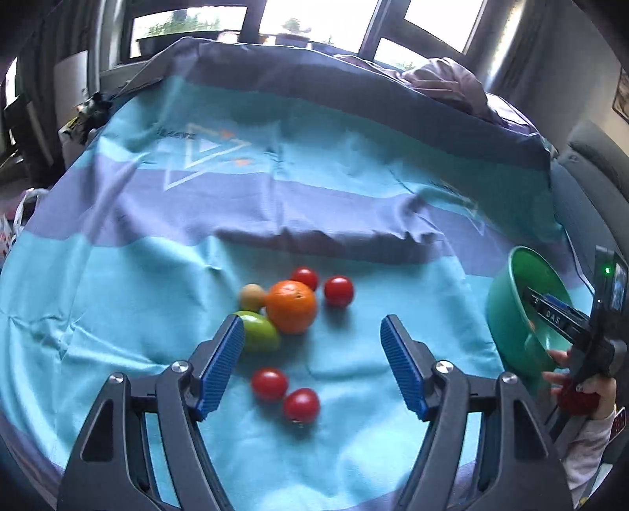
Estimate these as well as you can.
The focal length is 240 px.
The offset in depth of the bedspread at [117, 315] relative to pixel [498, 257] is -22.8 cm.
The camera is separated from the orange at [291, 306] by 18.6 cm.
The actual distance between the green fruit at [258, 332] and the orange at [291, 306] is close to 3.3 cm.
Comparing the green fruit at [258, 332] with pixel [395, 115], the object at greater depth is pixel [395, 115].
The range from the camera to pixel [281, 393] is 15.6 cm.
